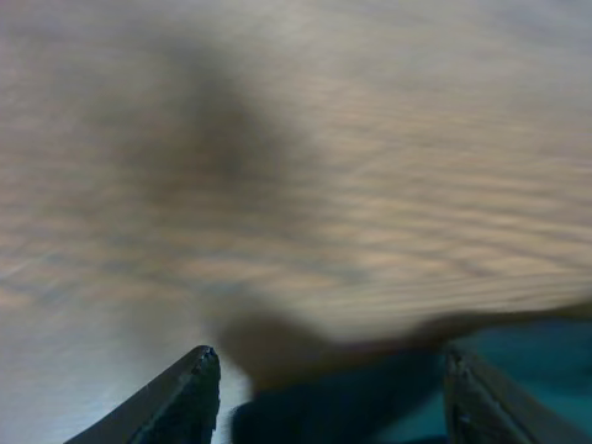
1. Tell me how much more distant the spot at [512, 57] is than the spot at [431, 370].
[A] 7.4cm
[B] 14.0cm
A
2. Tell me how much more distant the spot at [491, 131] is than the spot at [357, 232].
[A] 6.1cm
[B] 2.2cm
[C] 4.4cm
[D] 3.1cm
C
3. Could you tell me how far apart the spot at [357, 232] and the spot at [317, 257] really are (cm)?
3.0cm
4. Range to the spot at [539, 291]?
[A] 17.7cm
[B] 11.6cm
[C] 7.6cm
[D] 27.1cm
D
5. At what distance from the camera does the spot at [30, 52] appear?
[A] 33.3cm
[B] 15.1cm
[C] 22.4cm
C
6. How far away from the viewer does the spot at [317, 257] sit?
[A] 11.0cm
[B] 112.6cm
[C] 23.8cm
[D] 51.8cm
C
